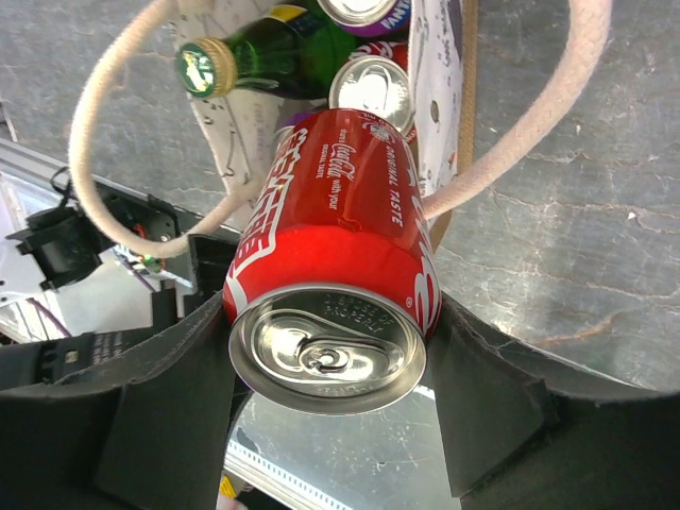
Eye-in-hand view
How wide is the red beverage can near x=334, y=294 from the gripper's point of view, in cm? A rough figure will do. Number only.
6
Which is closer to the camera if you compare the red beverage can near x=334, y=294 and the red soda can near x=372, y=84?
red beverage can
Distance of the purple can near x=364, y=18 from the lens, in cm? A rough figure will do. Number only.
23
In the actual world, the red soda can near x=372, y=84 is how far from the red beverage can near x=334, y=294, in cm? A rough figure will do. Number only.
18
